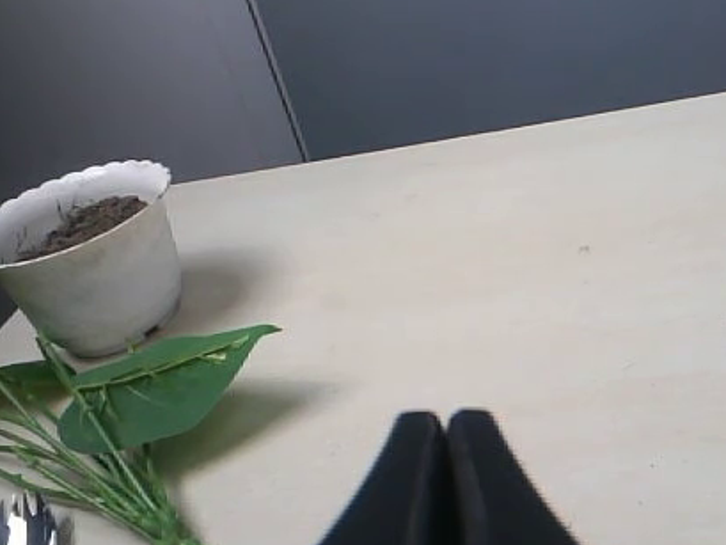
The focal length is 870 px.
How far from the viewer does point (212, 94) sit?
111.1 cm

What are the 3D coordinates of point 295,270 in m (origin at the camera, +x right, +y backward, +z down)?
(-0.047, -0.616, -0.001)

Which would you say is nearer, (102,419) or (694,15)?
(102,419)

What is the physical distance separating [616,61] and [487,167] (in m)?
0.388

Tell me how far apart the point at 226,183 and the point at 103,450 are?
1.264 ft

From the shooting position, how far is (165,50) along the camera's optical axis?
43.06 inches

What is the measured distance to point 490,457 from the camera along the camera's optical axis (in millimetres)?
104

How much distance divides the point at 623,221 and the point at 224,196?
36.4cm

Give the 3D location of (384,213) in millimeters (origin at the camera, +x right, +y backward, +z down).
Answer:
(16, -653, -44)

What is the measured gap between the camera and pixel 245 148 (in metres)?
1.140

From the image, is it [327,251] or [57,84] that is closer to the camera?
[327,251]

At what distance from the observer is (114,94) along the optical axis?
45.45 inches

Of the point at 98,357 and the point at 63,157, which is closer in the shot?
the point at 98,357

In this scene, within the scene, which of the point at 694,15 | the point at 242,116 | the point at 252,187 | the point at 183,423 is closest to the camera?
the point at 183,423

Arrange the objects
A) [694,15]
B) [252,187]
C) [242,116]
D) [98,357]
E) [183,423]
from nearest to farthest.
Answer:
[183,423] → [98,357] → [252,187] → [694,15] → [242,116]

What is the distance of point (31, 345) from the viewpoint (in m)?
0.641

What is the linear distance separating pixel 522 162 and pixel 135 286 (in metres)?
0.296

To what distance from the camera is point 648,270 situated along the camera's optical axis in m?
0.497

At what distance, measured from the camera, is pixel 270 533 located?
0.404 metres

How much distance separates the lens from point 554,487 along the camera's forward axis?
0.377 m

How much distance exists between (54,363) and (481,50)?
0.629 m

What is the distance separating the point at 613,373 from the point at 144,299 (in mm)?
302

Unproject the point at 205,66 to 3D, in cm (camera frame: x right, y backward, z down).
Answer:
(-19.4, -109.2, -25.4)
